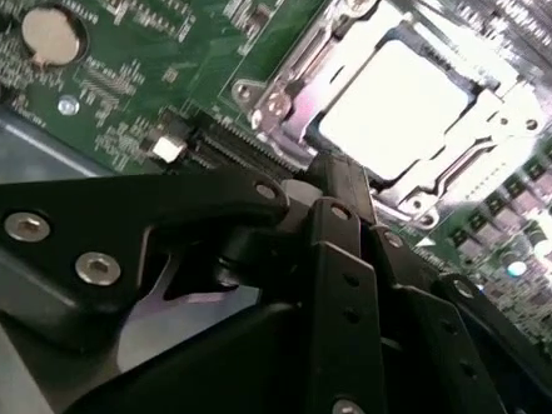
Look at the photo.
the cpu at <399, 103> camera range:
17.7 cm
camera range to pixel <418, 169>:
19.3 cm
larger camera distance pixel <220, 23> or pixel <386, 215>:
pixel <386, 215>
